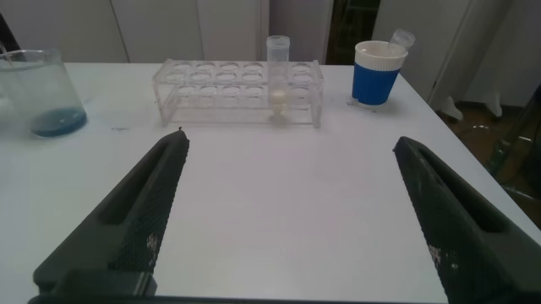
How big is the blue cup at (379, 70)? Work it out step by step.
True span ~ 10.2 cm
Edges: (377, 104), (381, 41)
Apparent span = sqrt((381 - 377)**2 + (104 - 41)**2) = 63 px
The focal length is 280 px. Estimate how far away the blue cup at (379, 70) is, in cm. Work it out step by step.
Depth = focal length * true span / apparent span = 280 * 10.2 / 63 = 45.3 cm
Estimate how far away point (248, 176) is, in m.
0.333
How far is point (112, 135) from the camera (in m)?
0.397
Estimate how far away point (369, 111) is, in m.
0.450
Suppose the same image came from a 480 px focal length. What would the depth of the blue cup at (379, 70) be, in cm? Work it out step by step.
Depth = focal length * true span / apparent span = 480 * 10.2 / 63 = 77.7 cm
